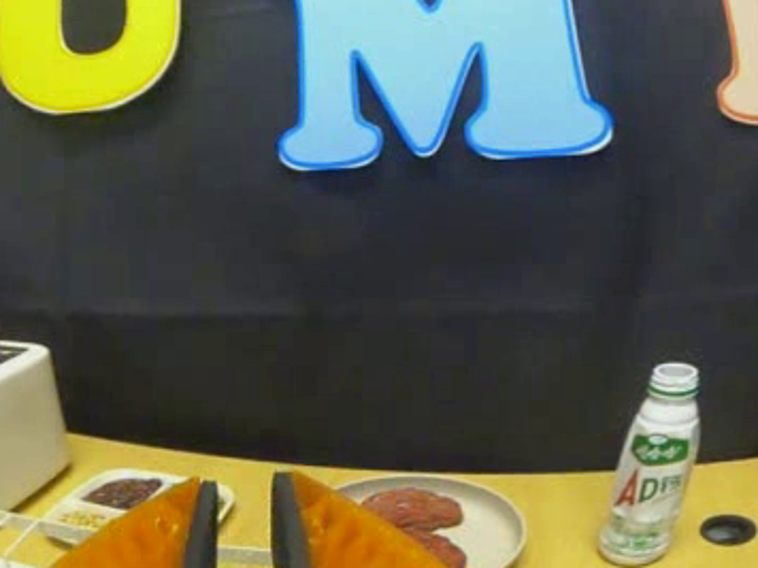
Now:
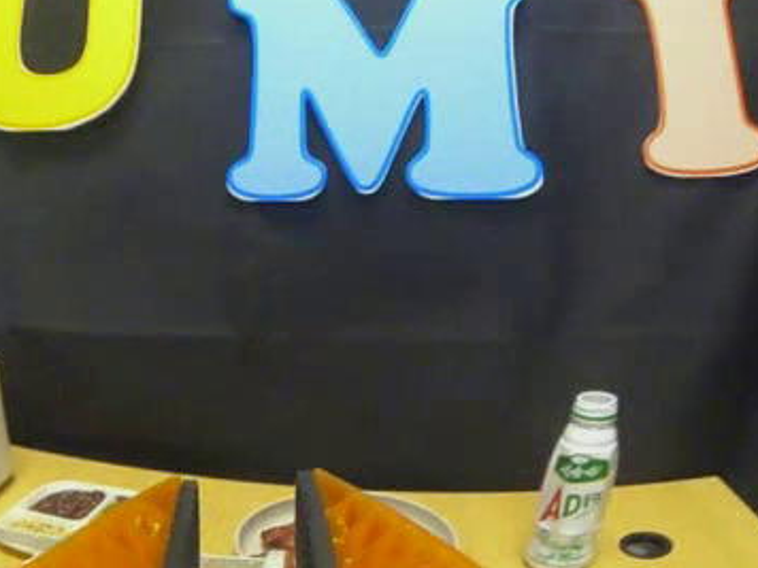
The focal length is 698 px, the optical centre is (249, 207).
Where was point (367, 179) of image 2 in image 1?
[425, 141]
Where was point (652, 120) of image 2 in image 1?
[724, 64]
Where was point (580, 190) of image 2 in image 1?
[654, 141]
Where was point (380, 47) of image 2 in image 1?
[429, 2]
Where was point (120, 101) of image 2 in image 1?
[164, 76]
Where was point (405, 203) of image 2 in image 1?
[467, 164]
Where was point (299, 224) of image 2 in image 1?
[356, 192]
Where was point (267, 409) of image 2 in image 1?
[334, 388]
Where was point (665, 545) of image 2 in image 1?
[748, 529]
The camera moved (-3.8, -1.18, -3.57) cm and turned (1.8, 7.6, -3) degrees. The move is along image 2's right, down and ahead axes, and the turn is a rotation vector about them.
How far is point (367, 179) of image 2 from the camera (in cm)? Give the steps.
In image 1: (425, 141)
Lens distortion: too large to triangulate
Estimated depth ≈ 75.1 cm
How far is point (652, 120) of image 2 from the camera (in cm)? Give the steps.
In image 1: (724, 64)
Lens distortion: too large to triangulate
Estimated depth ≈ 69.4 cm
